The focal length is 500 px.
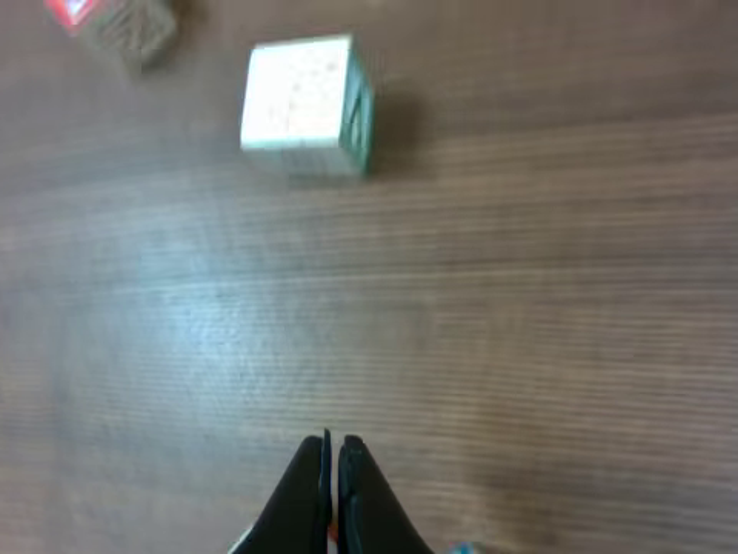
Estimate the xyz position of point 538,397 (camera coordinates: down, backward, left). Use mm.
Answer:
(33, -138, -46)

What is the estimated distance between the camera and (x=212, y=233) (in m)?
0.17

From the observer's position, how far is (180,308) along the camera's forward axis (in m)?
0.17

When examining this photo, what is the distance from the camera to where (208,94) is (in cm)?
18.3

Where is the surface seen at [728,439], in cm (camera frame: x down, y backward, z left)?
(4.0, -12.7, -8.7)

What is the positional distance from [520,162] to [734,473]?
0.312ft

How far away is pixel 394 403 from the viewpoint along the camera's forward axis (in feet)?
0.48

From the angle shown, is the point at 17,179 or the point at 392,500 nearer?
the point at 392,500

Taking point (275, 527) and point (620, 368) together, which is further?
point (620, 368)

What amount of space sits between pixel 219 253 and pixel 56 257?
0.242 ft

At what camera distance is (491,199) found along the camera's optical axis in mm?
151

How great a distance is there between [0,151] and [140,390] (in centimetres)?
13.1

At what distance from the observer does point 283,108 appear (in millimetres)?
138

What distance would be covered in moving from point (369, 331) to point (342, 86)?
71 mm

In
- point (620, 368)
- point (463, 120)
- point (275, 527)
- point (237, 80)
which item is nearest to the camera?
point (275, 527)

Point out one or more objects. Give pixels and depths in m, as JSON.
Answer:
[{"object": "red-marked cube", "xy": [111, 23], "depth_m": 0.174}]

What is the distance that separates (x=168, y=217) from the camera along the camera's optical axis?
0.18 metres

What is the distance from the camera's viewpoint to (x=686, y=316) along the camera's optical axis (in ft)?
0.44
